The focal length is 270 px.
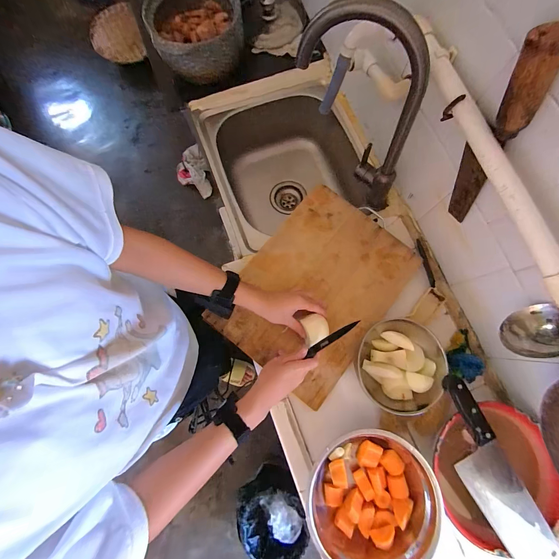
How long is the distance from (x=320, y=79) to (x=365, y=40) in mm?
331

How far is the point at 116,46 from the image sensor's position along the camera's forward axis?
56.72 inches

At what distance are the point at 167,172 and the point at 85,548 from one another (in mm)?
1571

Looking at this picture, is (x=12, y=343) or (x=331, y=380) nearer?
(x=12, y=343)

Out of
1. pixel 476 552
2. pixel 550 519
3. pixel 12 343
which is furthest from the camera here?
pixel 476 552

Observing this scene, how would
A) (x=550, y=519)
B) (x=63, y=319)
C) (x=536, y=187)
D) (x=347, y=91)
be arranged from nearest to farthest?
(x=63, y=319)
(x=536, y=187)
(x=550, y=519)
(x=347, y=91)

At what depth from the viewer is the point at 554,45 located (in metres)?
0.249

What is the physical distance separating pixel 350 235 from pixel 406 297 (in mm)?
170

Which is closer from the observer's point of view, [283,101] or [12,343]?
[12,343]

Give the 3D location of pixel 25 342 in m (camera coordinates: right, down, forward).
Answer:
(-0.179, 0.045, 0.191)

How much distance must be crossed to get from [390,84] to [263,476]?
117.5 cm

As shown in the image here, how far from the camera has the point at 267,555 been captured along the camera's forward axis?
33.84 inches

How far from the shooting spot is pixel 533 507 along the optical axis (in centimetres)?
41.9

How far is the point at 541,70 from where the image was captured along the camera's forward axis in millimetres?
264

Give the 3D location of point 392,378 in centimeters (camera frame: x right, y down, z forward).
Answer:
(19.7, 17.1, 46.5)

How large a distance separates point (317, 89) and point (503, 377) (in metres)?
0.776

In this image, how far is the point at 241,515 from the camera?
2.866 feet

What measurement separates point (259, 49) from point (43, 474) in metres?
0.900

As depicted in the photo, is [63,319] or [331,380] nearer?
[63,319]

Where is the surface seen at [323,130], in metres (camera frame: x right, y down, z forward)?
(0.132, -0.441, 0.794)

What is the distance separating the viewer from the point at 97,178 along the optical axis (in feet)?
0.977

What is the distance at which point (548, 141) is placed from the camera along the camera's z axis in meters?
0.304

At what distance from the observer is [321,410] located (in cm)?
56.2
